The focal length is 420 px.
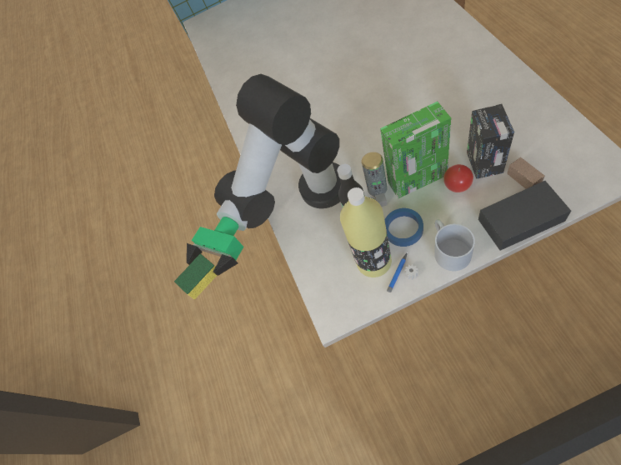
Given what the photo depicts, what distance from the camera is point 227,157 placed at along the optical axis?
2.390m

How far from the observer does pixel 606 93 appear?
1.992 metres

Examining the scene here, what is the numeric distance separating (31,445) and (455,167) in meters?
1.690

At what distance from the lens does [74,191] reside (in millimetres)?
2560

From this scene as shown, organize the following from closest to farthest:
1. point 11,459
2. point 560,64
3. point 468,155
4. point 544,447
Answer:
point 544,447 → point 468,155 → point 11,459 → point 560,64

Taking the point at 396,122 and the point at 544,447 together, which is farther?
the point at 396,122

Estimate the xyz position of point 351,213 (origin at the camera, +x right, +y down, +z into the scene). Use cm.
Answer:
(7.9, -3.6, 81.4)

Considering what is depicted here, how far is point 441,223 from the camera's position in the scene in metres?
0.979

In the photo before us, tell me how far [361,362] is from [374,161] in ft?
3.170

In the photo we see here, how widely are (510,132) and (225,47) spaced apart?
1.117 metres

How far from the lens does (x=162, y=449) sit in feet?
5.661

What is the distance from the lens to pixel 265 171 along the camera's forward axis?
961mm

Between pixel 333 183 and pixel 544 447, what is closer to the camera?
pixel 544 447

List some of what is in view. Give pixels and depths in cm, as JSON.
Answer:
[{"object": "can", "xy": [374, 173], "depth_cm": 103.8}, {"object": "mug", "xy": [453, 246], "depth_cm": 101.5}, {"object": "marker", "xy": [397, 273], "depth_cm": 101.0}, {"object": "box", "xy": [417, 148], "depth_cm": 96.9}]

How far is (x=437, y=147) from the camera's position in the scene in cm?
99.2

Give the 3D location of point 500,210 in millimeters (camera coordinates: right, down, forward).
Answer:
(443, -52, 979)

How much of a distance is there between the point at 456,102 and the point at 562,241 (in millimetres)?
896

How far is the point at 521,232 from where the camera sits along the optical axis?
94.3 cm
